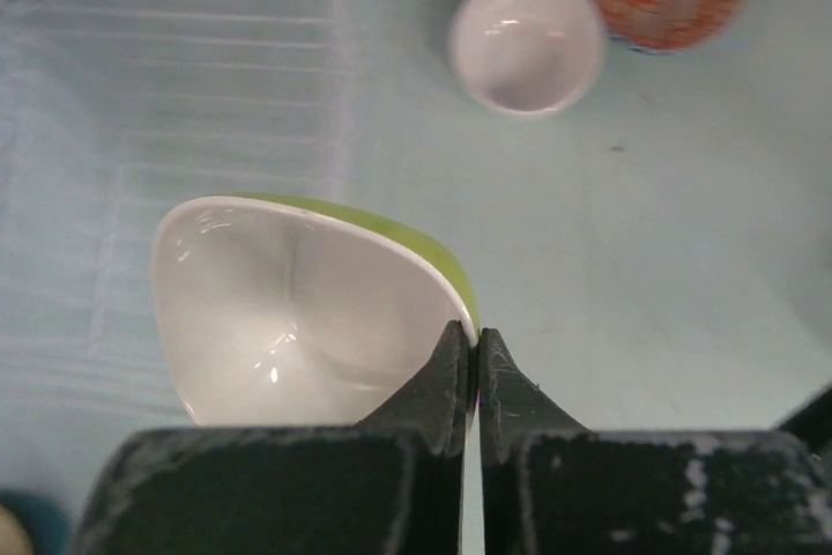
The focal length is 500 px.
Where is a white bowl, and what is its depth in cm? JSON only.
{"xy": [526, 43], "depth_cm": 41.6}
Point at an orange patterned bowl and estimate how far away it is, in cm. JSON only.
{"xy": [659, 26], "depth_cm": 40.3}
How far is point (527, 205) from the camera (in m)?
0.41
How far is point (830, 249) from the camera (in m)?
0.39
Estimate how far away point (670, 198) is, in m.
0.41
